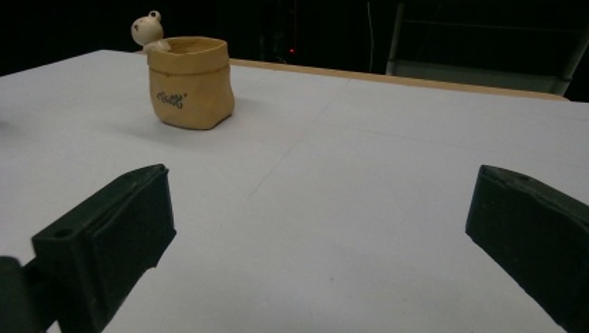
Query: how far apart point (x=425, y=126) and the tan pouch located at (x=191, y=82)
Reply in plain English.
Result: That's roughly 0.235 m.
Query: Which is nearer in depth, point (x=345, y=27) or point (x=425, y=126)? Reply in plain English.
Result: It looks like point (x=425, y=126) is nearer.
Query: how far is point (x=316, y=171) from point (x=206, y=32) in real life
Reply in plain English.
Result: 1.373 m or so.
Query: What is the distance between the camera and the tan pouch located at (x=191, y=82)? Reply in plain English.
Result: The depth is 0.278 m.
Query: Which is closer to the camera if you compare point (x=206, y=32) and point (x=316, y=171)? Reply in plain English.
Result: Should be point (x=316, y=171).
Query: From this vantage point, how far off is point (x=543, y=128)? Reply in plain English.
Result: The depth is 0.301 m.
